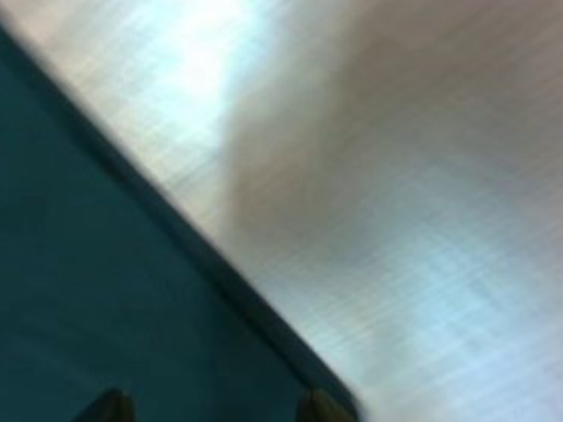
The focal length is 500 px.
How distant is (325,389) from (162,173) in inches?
3.89

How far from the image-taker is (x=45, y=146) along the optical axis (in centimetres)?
15.1

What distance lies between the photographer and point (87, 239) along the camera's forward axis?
0.163 m

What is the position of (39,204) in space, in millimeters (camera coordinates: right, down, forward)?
(-82, -2, 159)

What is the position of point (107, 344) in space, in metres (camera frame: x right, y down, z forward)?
(-0.066, 0.051, 0.179)

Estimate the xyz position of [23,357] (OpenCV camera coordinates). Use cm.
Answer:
(-10.2, 5.8, 18.2)

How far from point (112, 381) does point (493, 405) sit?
141 millimetres

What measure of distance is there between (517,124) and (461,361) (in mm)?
81

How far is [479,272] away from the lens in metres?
0.165

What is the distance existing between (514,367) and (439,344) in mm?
27

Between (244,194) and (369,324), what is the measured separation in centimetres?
6.3

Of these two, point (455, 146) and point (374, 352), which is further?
point (374, 352)

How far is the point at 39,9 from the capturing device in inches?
5.38

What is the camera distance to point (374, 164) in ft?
0.500

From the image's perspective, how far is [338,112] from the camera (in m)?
0.147

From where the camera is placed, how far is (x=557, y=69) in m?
0.142

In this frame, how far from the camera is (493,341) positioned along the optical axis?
0.572 ft

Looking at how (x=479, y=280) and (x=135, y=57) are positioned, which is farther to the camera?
(x=479, y=280)

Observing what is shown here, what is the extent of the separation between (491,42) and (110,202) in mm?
119

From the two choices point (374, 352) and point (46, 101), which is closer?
point (46, 101)

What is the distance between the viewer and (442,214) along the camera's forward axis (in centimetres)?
15.8
